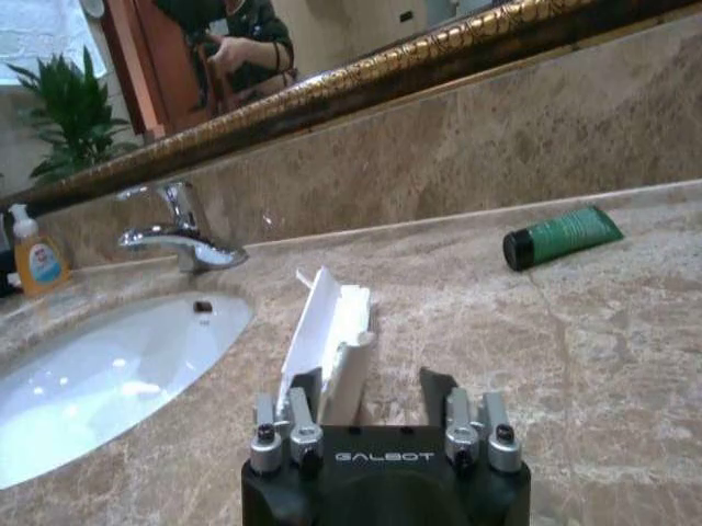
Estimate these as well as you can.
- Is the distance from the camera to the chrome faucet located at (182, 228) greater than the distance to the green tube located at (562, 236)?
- yes
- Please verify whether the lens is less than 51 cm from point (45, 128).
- no
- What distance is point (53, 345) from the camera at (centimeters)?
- about 53.1 cm
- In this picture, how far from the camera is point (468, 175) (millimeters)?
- about 460 mm
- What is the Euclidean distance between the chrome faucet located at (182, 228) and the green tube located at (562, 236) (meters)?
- about 0.517 m
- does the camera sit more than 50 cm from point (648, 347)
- no
